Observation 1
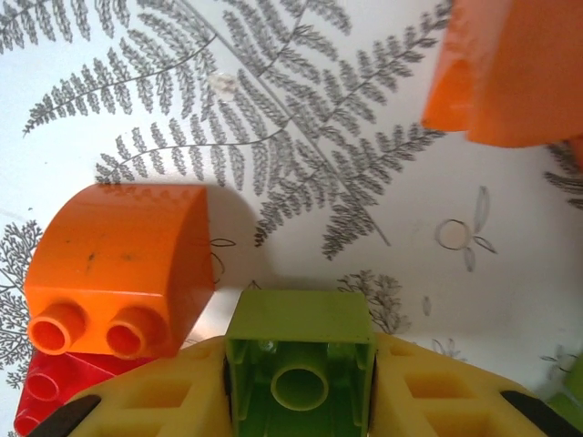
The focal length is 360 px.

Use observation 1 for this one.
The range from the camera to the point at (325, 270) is 0.10 meters.
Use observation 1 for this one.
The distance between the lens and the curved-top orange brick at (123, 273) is 0.07 meters.
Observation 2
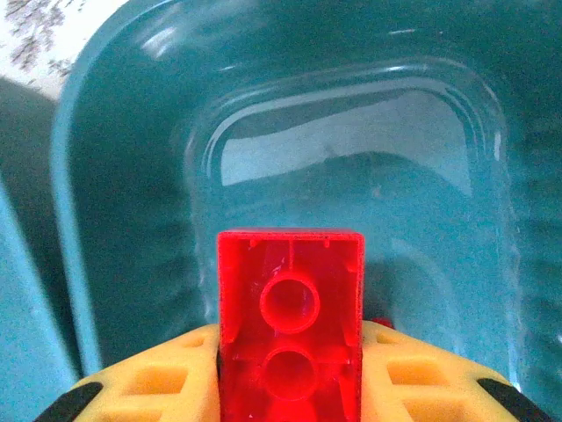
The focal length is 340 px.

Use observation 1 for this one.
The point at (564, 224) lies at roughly 0.09 meters from the camera.
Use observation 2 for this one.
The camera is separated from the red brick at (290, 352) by 0.07 meters.
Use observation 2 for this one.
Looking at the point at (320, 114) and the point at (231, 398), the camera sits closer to the point at (231, 398).
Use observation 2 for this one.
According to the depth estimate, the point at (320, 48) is 0.12 meters from the camera.
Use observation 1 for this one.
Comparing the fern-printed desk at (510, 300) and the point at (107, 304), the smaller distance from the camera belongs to the point at (107, 304).
